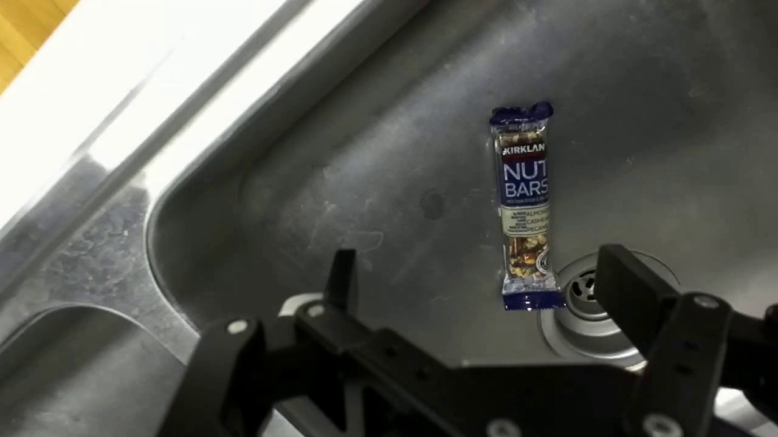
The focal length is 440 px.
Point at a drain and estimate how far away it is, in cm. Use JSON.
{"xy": [585, 335], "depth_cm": 38.9}
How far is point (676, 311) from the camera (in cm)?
10.5
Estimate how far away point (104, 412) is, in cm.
43.9
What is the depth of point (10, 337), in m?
0.262
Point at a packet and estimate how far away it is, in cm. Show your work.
Position in the image: (530, 290)
Opposite edges: (520, 107), (533, 309)
Apparent size = sqrt((533 - 520)^2 + (309 - 107)^2) = 202 px
Physical size ≈ 15.8 cm
Depth = focal length * physical size / apparent size = 440 * 15.8 / 202 = 34.4 cm
